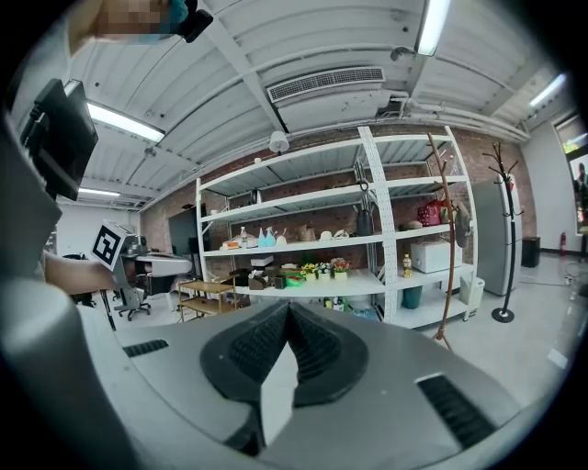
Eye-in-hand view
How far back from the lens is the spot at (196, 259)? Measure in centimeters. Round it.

About 214 centimeters

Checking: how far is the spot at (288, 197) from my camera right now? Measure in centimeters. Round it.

About 121 centimeters

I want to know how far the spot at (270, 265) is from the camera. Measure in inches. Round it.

About 70 inches

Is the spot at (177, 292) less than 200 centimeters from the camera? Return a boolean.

False

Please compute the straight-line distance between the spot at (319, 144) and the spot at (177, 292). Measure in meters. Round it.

About 4.26 meters

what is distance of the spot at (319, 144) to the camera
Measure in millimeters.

About 1763 millimeters

